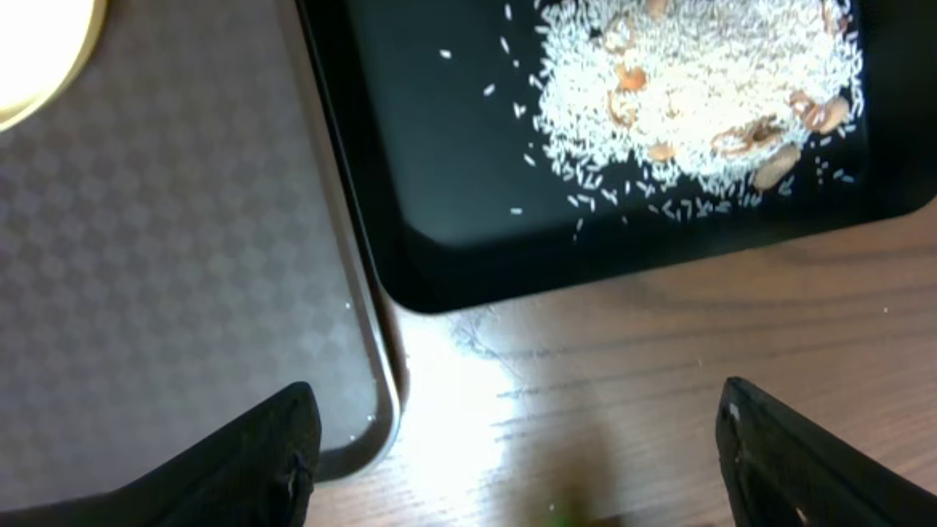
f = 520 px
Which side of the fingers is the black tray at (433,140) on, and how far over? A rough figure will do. 4 centimetres to the left
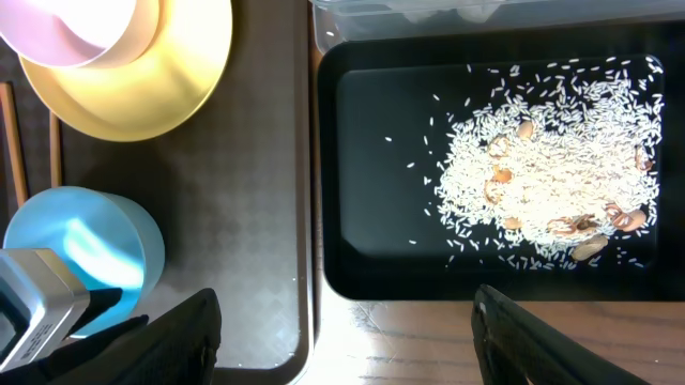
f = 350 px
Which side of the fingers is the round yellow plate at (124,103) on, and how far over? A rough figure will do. 19 centimetres to the left
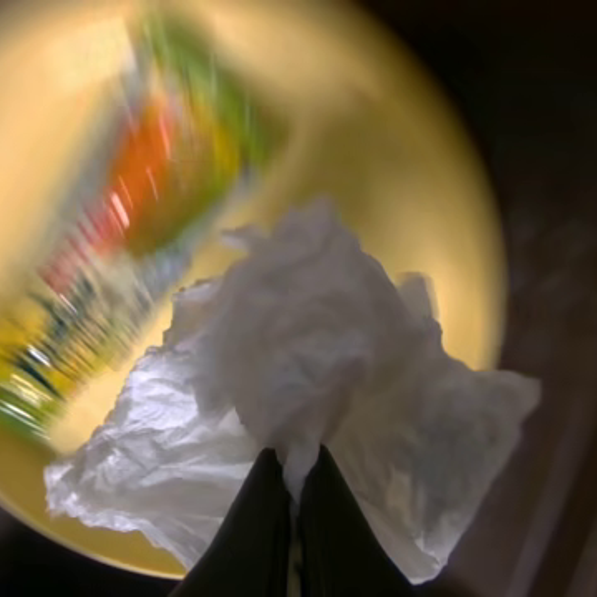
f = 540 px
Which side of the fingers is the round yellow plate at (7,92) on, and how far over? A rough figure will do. 8 centimetres to the left
